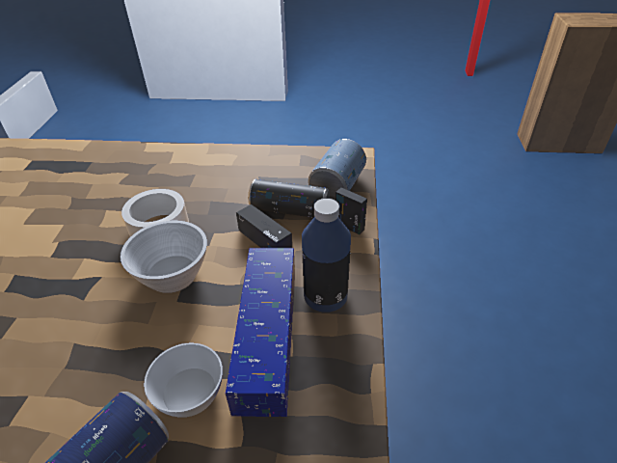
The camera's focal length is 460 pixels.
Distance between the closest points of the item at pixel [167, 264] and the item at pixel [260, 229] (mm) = 75
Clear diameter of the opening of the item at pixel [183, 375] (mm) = 85
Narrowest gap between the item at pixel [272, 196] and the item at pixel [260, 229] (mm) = 18
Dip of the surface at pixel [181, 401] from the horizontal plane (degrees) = 0
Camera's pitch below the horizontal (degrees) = 42
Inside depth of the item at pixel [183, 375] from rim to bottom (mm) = 35
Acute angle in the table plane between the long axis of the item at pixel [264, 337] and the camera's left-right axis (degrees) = 89
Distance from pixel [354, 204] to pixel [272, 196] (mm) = 142
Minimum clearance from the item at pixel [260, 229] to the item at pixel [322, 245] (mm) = 67
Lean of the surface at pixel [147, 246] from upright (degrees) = 23
